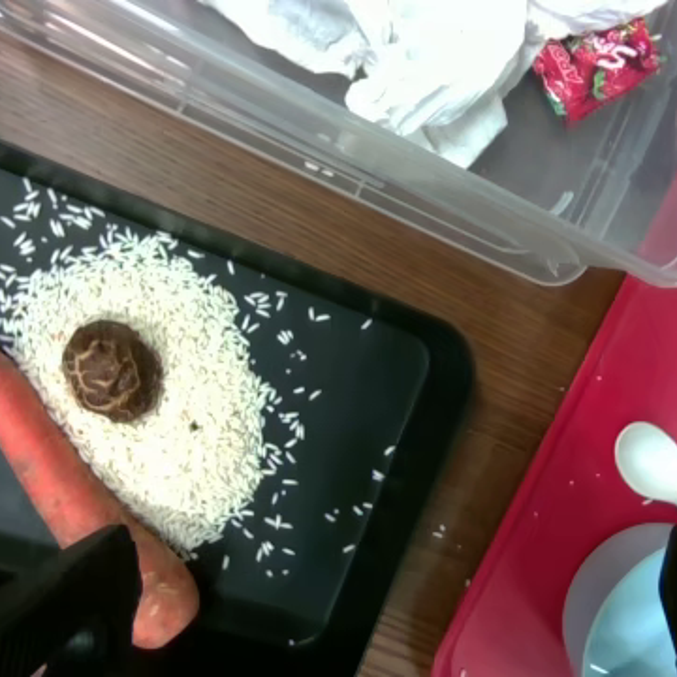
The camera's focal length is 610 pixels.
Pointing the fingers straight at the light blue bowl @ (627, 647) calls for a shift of 11.1 cm right and 19.9 cm down.
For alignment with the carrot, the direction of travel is left.
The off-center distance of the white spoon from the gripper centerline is 13.1 cm right.
